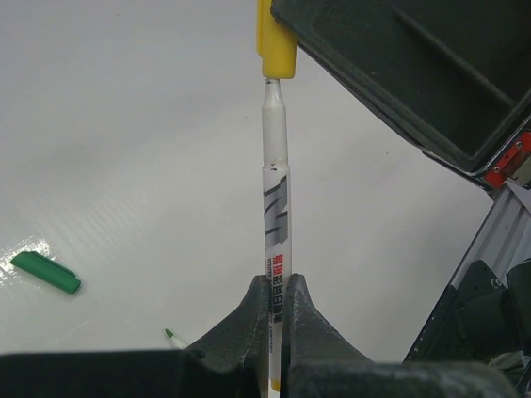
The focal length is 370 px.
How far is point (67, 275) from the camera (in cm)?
24.7
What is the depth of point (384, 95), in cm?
11.3
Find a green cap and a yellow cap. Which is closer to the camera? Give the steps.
Green cap: at (42, 267), depth: about 24.1 cm
Yellow cap: at (276, 43), depth: about 10.8 cm
Comparison: 10.8 < 24.1
Answer: yellow cap
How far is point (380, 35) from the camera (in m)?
0.108
